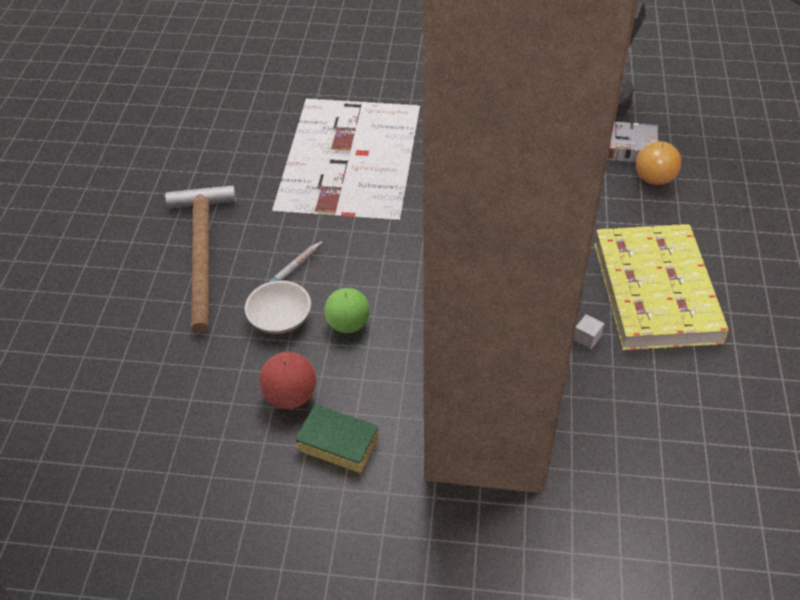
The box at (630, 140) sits one hundred sixty centimetres from the camera.
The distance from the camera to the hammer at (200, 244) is one hundred forty-seven centimetres.
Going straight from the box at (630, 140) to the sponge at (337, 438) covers seventy-five centimetres.
